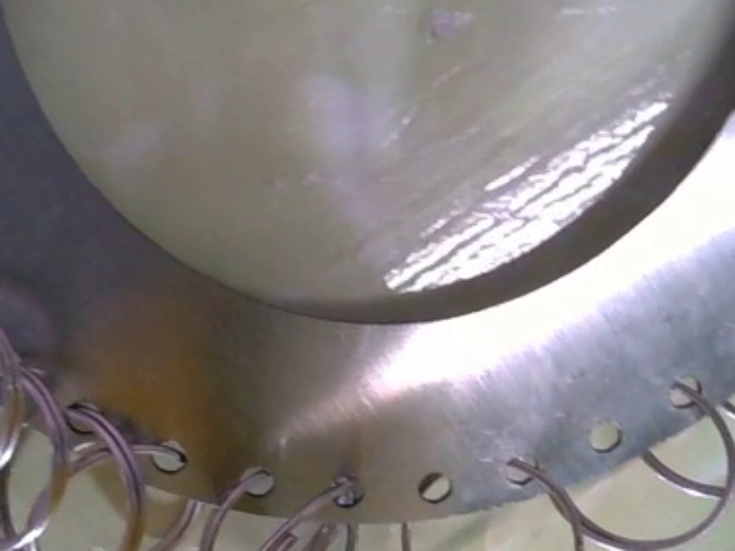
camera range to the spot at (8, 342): 8.8 cm
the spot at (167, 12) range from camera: 8.3 cm
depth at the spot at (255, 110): 8.8 cm
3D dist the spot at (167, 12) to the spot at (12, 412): 5.0 cm
